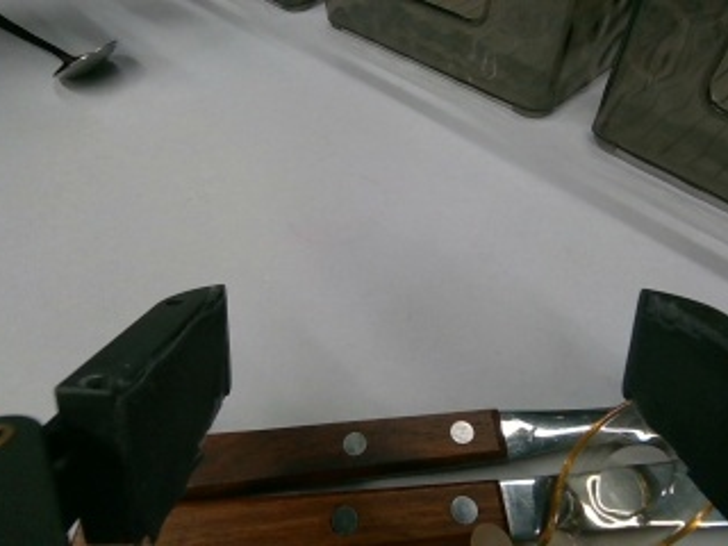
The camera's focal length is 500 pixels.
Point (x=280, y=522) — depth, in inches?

It's about 4.3 inches away.

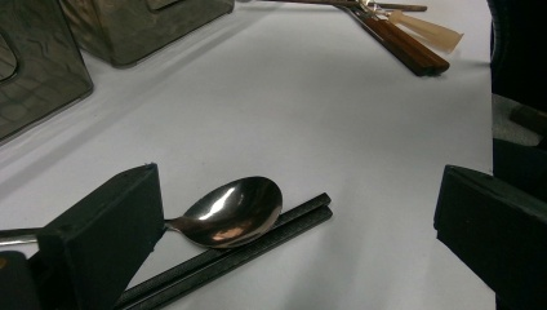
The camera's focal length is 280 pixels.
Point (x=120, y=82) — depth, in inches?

It's about 8.0 inches away.

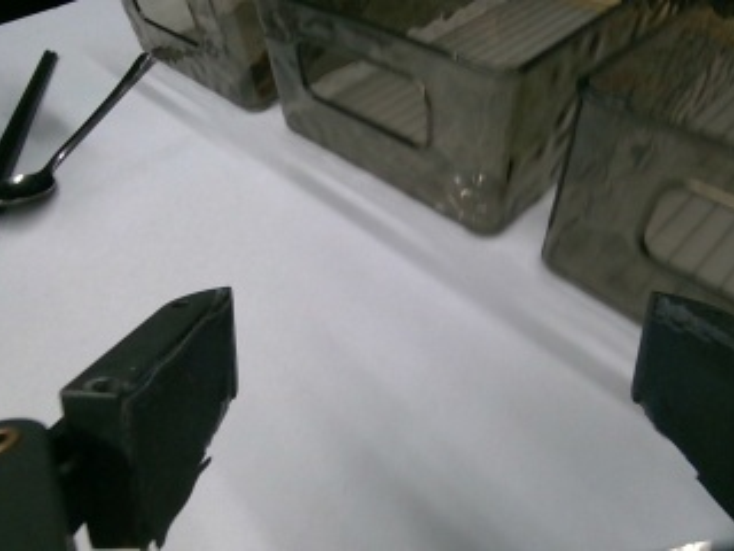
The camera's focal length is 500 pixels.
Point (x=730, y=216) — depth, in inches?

It's about 8.1 inches away.

